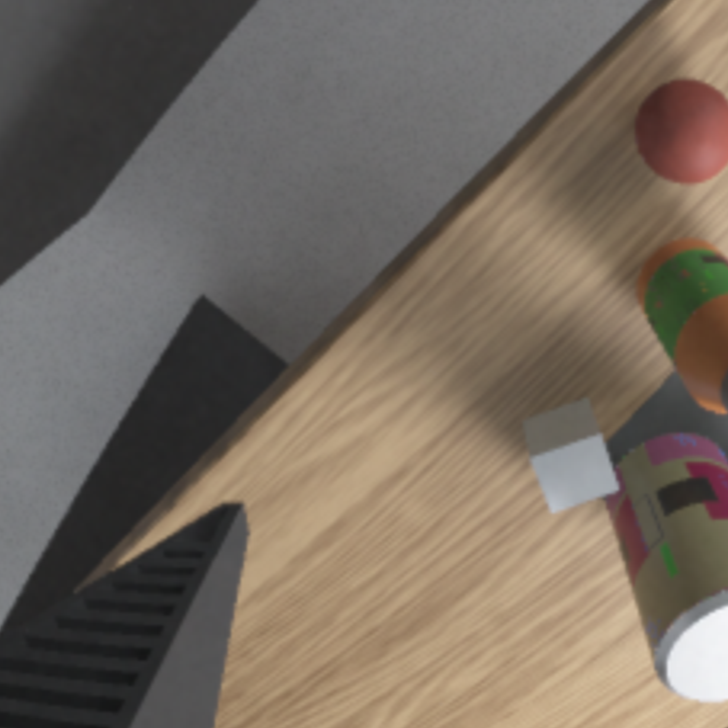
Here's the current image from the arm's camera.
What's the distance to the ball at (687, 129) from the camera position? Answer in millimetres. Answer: 288
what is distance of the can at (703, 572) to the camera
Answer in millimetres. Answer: 302
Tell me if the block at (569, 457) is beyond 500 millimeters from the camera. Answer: No
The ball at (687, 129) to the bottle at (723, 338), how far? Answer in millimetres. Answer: 79
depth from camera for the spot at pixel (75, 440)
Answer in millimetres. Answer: 1359
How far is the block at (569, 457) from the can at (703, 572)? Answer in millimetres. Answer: 84
